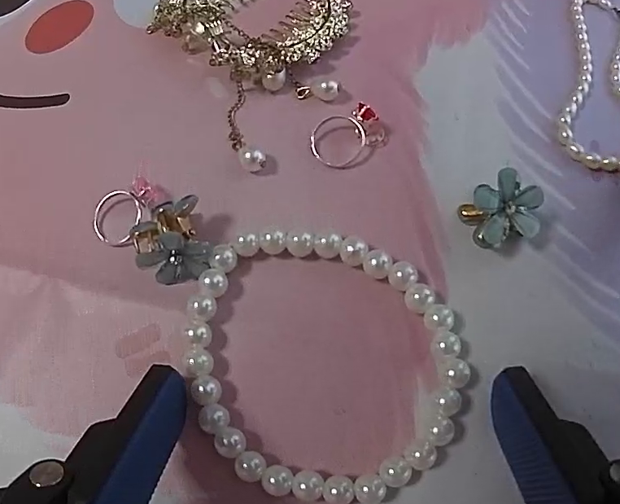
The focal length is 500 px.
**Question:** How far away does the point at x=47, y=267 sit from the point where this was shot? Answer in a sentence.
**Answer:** The point at x=47, y=267 has a depth from the camera of 140 millimeters.

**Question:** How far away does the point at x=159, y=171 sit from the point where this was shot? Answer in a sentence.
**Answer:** The point at x=159, y=171 has a depth from the camera of 151 millimeters.

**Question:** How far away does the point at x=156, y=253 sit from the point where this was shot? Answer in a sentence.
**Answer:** The point at x=156, y=253 has a depth from the camera of 140 millimeters.

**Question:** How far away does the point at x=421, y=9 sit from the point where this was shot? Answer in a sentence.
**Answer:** The point at x=421, y=9 has a depth from the camera of 176 millimeters.

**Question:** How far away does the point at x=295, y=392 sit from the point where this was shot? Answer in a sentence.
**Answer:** The point at x=295, y=392 has a depth from the camera of 124 millimeters.

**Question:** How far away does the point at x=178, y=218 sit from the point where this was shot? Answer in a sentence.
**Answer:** The point at x=178, y=218 has a depth from the camera of 140 millimeters.

